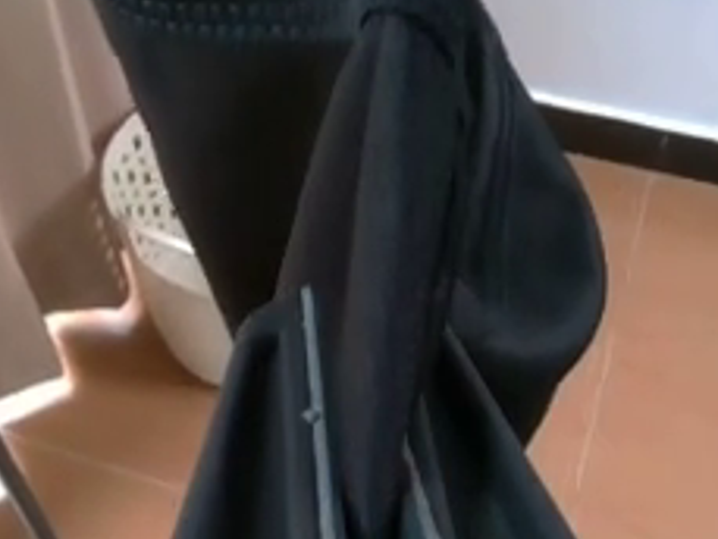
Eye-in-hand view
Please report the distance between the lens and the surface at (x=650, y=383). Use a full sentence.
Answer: Looking through the camera, the surface at (x=650, y=383) is about 1.46 metres away.
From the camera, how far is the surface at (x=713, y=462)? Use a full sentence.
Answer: In camera coordinates, the surface at (x=713, y=462) has a depth of 1.38 metres.
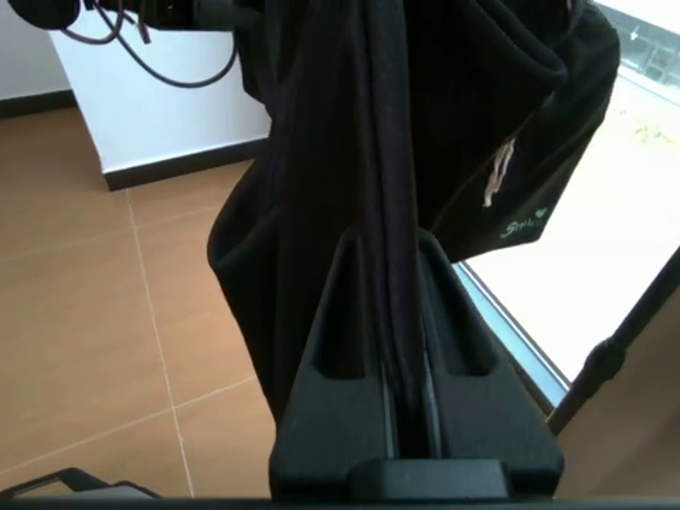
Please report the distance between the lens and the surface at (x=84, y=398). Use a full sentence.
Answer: Looking through the camera, the surface at (x=84, y=398) is about 1.30 metres away.
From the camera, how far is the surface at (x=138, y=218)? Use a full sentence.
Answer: In camera coordinates, the surface at (x=138, y=218) has a depth of 1.84 metres.
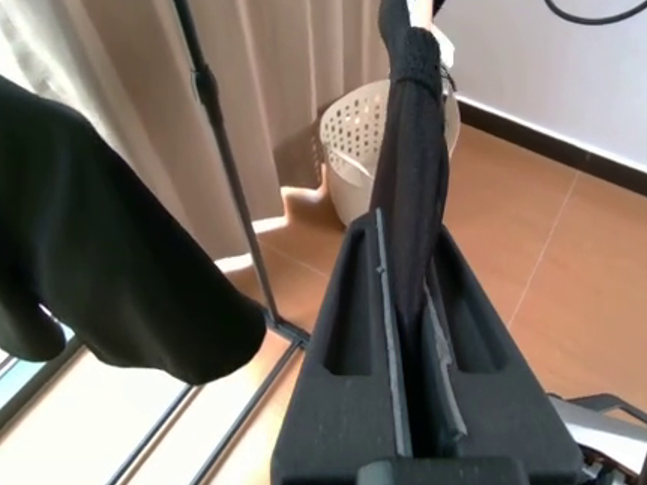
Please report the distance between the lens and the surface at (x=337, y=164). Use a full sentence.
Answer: Looking through the camera, the surface at (x=337, y=164) is about 1.27 metres away.
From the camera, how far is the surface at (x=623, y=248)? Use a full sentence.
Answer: In camera coordinates, the surface at (x=623, y=248) has a depth of 1.39 metres.
